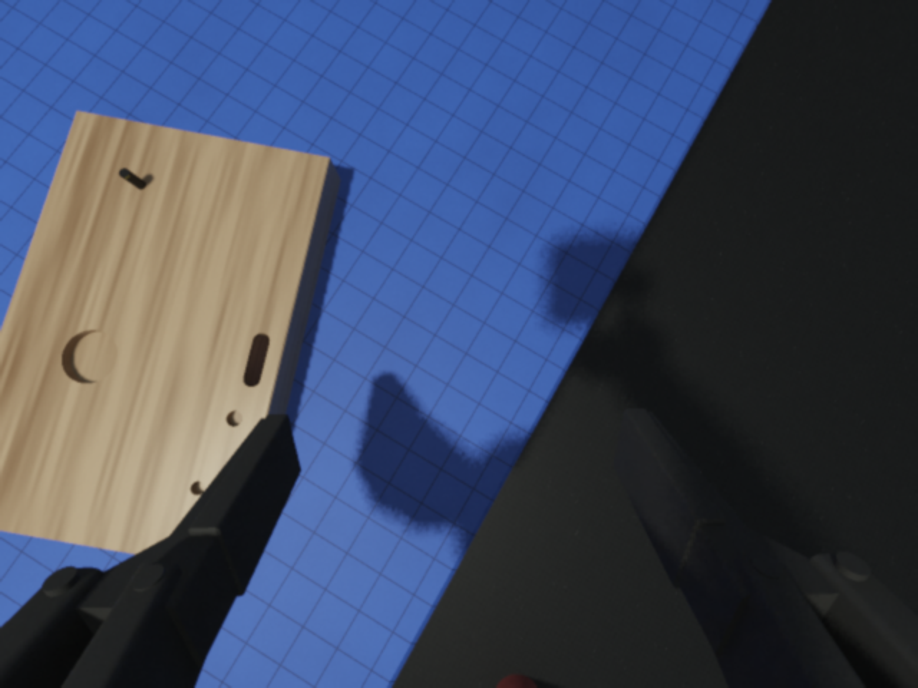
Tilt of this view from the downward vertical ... 8°
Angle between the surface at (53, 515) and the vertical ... 90°
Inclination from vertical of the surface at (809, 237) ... 90°
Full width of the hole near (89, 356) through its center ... 2 centimeters
